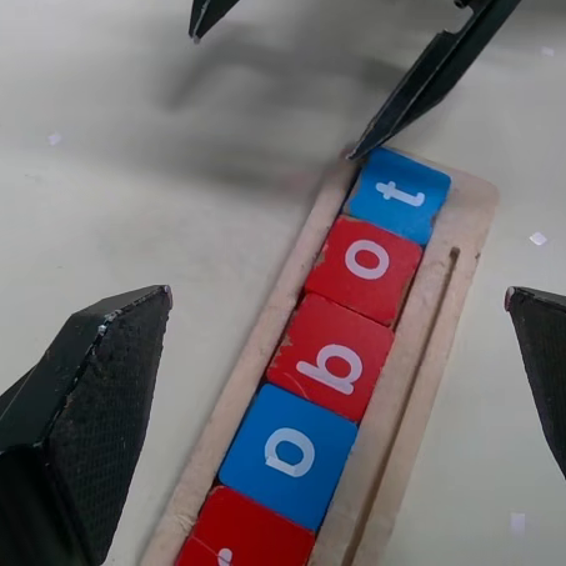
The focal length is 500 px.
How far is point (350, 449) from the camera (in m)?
0.145
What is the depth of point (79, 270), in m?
0.169
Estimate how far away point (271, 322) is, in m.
0.165
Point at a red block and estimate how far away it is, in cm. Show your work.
Position in the image: (332, 352)
Endpoints: (285, 334), (378, 378)
Apparent span = √((378 − 285)² + (378 − 334)²) = 103 px
Real span ≈ 3.2 cm
Distance = focal length × real span ÷ apparent span = 500 × 3.2 ÷ 103 = 15.5 cm
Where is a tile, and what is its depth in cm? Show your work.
Position in the image: (290, 447)
Endpoints: (238, 430), (338, 480)
Apparent span = √((338 − 238)² + (480 − 430)²) = 112 px
Real span ≈ 3.2 cm
Distance = focal length × real span ÷ apparent span = 500 × 3.2 ÷ 112 = 14.3 cm
